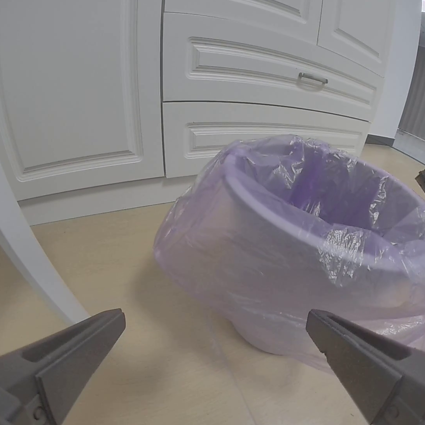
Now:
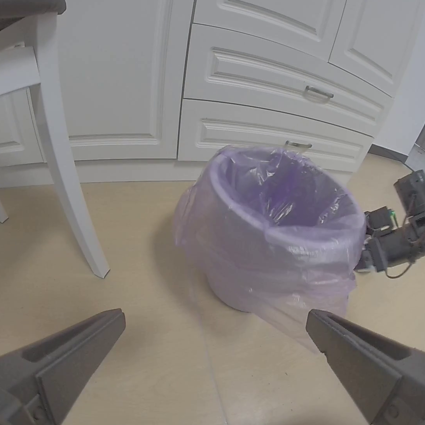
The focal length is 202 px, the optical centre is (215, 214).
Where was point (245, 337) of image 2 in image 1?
[295, 386]
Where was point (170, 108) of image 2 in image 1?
[149, 116]
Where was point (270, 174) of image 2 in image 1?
[297, 171]
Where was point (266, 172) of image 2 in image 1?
[292, 169]
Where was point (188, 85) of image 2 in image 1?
[167, 85]
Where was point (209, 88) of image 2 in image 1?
[192, 87]
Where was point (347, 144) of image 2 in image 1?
[346, 134]
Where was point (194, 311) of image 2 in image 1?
[223, 368]
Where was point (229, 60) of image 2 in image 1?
[211, 51]
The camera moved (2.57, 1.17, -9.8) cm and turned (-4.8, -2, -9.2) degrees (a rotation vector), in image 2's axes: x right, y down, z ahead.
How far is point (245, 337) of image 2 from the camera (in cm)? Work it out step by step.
In image 1: (295, 386)
Lens distortion: too large to triangulate
Estimated depth: about 32.6 cm
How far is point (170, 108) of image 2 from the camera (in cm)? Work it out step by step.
In image 1: (149, 116)
Lens distortion: too large to triangulate
Estimated depth: about 47.5 cm
